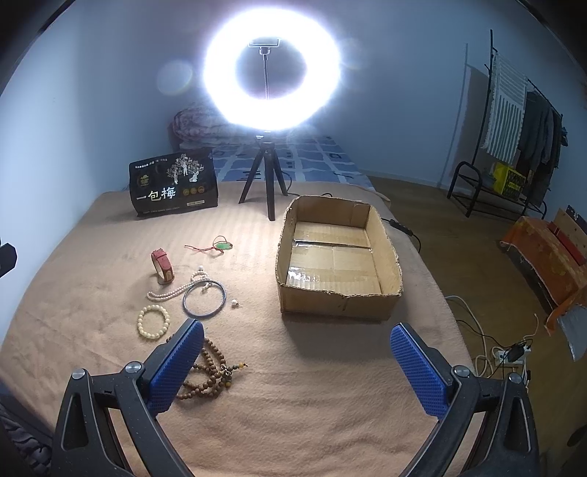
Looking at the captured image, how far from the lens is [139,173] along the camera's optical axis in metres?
0.452

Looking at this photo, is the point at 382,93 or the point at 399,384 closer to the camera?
the point at 399,384

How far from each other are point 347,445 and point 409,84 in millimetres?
2086

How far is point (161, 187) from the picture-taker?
48.2 centimetres

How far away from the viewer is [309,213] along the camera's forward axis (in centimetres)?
48.9

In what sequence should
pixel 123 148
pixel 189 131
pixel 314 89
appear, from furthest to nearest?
1. pixel 189 131
2. pixel 123 148
3. pixel 314 89

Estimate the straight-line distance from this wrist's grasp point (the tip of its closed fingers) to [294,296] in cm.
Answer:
14.9

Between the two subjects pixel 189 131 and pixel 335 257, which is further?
pixel 189 131

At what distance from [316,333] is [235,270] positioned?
0.174 meters

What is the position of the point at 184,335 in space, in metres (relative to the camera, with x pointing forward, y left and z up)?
(0.089, 0.050, -0.036)

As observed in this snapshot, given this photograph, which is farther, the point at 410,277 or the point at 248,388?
the point at 410,277

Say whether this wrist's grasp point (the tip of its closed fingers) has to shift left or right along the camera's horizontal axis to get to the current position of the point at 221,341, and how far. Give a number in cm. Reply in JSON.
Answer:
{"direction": "left", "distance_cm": 9.9}

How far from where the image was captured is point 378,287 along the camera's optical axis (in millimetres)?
352

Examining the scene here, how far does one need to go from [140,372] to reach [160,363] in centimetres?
1.0

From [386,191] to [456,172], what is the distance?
0.721 m

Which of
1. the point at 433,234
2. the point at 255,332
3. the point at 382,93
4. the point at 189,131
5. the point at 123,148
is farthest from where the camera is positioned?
the point at 382,93

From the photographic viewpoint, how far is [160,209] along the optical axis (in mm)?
504

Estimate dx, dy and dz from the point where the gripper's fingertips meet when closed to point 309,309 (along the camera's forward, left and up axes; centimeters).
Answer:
(16.5, -1.8, -3.5)

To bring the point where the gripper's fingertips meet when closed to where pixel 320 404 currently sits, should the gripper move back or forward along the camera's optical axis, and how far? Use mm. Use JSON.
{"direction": "forward", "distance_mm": 90}

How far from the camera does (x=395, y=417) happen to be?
20.0 cm

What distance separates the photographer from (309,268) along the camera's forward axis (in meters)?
0.385

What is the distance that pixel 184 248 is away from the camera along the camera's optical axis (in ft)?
1.370

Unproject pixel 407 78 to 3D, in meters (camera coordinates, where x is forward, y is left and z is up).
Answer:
(1.214, -0.888, 1.402)

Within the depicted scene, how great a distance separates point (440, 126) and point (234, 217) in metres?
1.991

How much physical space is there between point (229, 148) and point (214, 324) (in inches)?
41.96

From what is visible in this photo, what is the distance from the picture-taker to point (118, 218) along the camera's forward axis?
0.499 meters

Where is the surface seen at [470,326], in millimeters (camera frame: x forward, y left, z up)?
(649, -678, -276)
